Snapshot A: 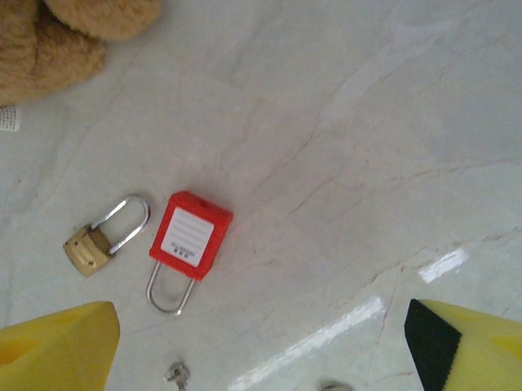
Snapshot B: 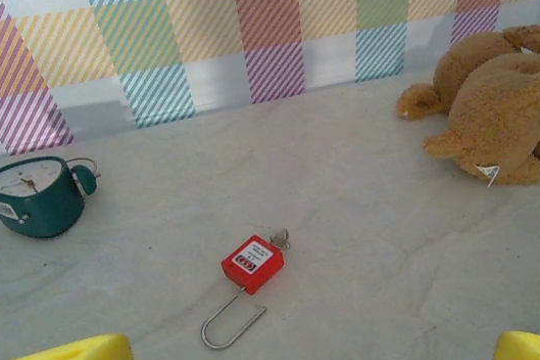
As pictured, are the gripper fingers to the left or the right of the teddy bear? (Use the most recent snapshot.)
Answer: Left
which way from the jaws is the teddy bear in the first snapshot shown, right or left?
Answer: Left
